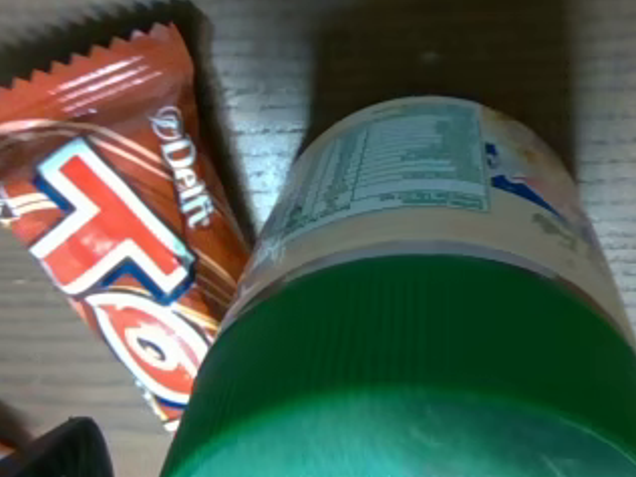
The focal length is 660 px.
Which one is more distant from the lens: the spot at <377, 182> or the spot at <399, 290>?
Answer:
the spot at <377, 182>
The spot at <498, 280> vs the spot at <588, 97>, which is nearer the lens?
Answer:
the spot at <498, 280>
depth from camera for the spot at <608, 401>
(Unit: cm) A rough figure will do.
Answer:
7 centimeters
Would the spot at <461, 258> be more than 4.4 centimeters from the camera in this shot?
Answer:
yes
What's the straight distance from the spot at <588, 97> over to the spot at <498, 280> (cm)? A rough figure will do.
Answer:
7 centimeters
